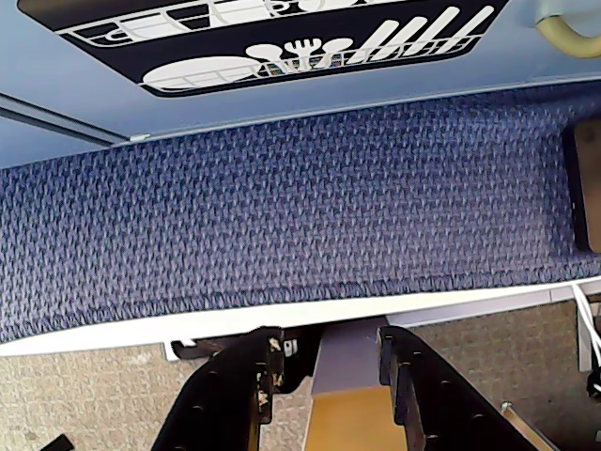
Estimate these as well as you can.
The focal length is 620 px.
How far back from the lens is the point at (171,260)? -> About 38.9 centimetres.
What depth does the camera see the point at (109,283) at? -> About 39.2 centimetres.
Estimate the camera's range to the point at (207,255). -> About 38.9 centimetres.
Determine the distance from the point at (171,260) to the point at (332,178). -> About 11.5 centimetres.
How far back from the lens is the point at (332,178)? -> About 38.3 centimetres.
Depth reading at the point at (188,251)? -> About 38.9 centimetres.
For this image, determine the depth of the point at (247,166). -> About 38.2 centimetres.
